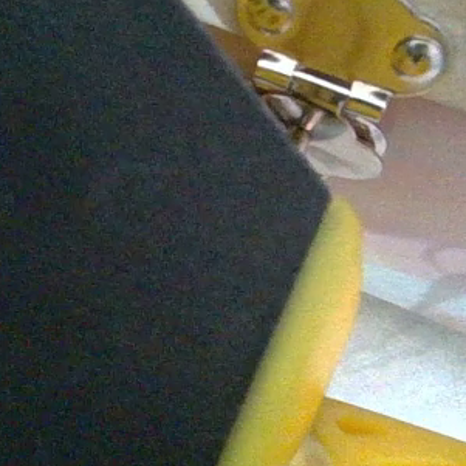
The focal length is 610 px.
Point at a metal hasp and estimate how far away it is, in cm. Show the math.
Position in the image: (349, 47)
Opposite edges: (237, 6), (388, 102)
Size in pixels = sqrt((388 - 237)^2 + (102 - 6)^2) = 179 px
True size: about 2.1 cm
Depth = focal length * true size / size in pixels = 610 * 2.1 / 179 = 7.2 cm
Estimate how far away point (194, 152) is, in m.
0.04
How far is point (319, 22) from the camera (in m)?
0.07
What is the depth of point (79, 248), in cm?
3.8
